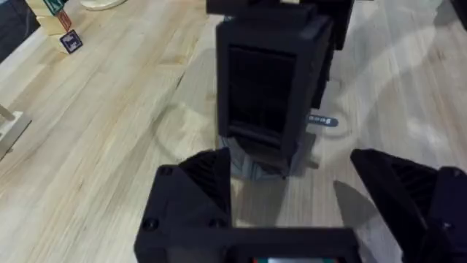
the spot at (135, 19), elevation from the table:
0 cm.
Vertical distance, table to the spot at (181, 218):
13 cm.
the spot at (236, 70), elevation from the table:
17 cm.
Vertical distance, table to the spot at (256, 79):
17 cm.
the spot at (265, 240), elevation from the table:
15 cm.
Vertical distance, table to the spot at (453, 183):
15 cm.
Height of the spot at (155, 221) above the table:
13 cm.
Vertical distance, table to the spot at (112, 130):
0 cm.
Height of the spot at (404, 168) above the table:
14 cm.
